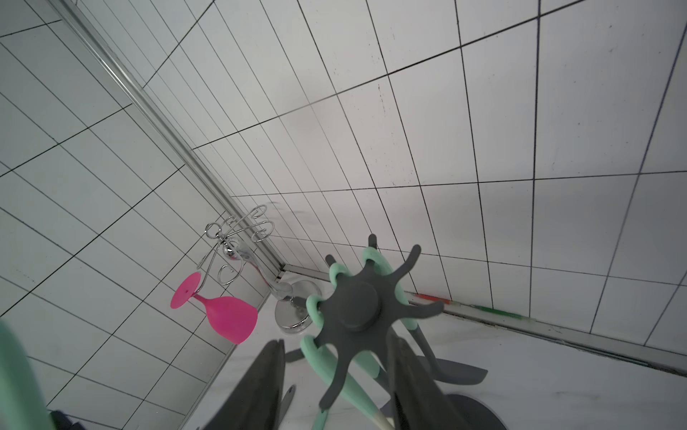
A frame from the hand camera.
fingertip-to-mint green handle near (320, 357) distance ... 5.6 cm.
